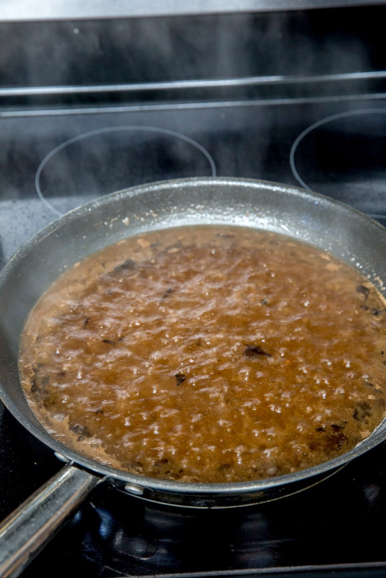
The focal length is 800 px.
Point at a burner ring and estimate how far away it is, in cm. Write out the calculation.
Pixel: (107, 132)
Endpoints: (38, 168), (193, 138)
Span in the image = sqrt((193 - 38)^2 + (168 - 138)^2) = 158 px
Physical span: about 14.5 cm
Distance = focal length * physical span / span in the image = 800 * 14.5 / 158 = 73.4 cm
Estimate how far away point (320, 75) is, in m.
0.77
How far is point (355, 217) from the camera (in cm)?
61.8
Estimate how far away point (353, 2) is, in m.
0.72
